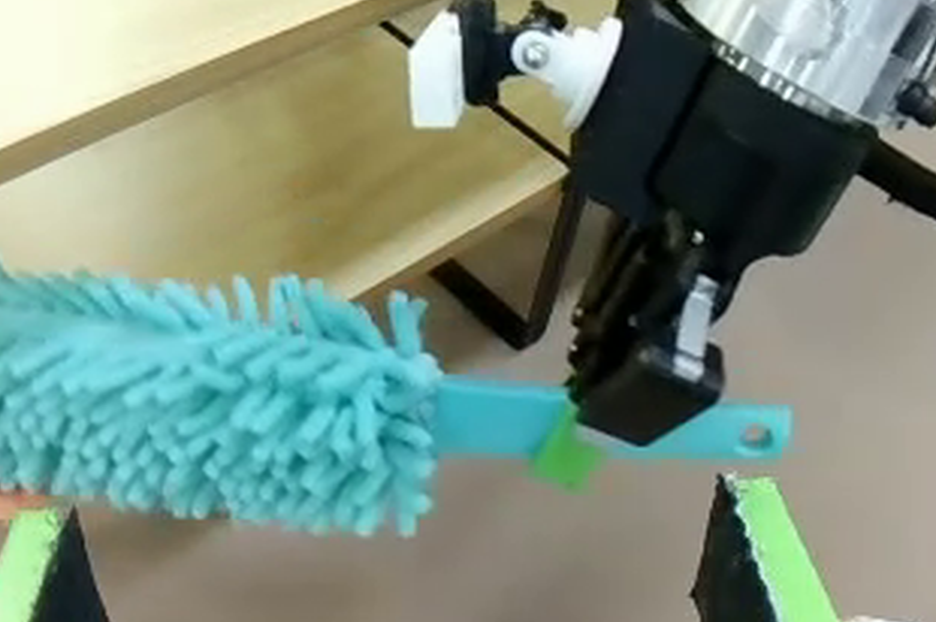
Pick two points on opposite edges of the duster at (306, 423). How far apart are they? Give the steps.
True size: about 9.6 cm
Edge pixels: (294, 527), (324, 287)
Apparent size = sqrt((324 - 294)^2 + (527 - 287)^2) = 242 px
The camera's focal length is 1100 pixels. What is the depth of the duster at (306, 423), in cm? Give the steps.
Depth = focal length * true size / apparent size = 1100 * 9.6 / 242 = 43.6 cm
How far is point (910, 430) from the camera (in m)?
0.718
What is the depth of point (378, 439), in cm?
40.7
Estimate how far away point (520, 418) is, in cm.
41.4
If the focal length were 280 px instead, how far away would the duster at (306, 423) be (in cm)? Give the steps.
Depth = focal length * true size / apparent size = 280 * 9.6 / 242 = 11.1 cm
